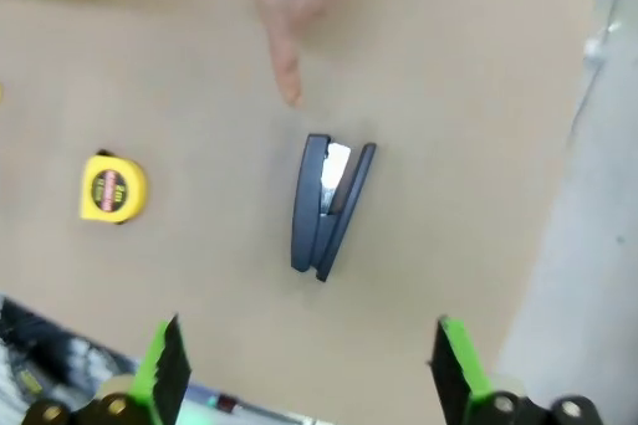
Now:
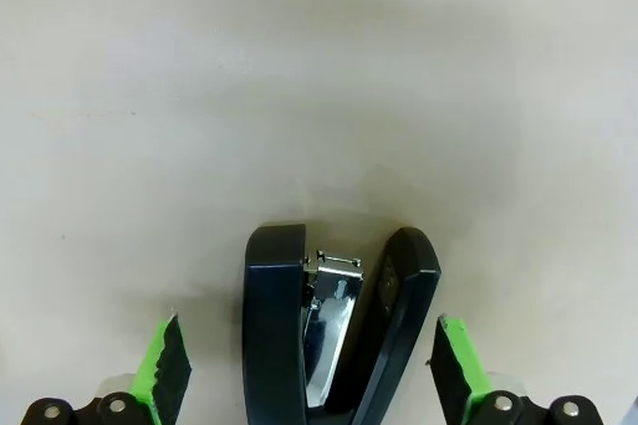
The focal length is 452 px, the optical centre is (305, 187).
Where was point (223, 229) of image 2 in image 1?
[298, 135]
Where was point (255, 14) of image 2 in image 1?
[323, 58]
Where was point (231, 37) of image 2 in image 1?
[313, 65]
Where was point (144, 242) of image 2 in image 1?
[264, 137]
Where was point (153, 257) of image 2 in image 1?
[266, 144]
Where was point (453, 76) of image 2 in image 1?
[392, 88]
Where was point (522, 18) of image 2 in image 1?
[422, 69]
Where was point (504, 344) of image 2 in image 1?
[417, 219]
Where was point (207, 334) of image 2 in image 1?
[280, 184]
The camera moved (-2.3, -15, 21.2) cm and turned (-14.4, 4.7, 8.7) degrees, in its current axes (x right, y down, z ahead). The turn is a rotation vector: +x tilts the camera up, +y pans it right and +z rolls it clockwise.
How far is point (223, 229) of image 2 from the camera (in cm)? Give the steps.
Same point in image 1: (298, 135)
Lens distortion: small
Corrected for the turn = (298, 135) rotated by (14.4, -4.7, -8.7) degrees = (242, 18)
Shift in y = 18 - 229 = -211 px
Pixels from centre = 18 - 187 = -169 px
Depth = (focal length × move down - pixels from centre × move ahead) / shift = (452 × (-15) - (-169) × 21.2) / (-211) = (-6780 - (-3582.8)) / (-211) = -3197.2 / (-211) = 15.2 cm
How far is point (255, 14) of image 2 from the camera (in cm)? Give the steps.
Same point in image 1: (323, 58)
Lens distortion: too large to triangulate
Depth by eye ≈ 12.9 cm
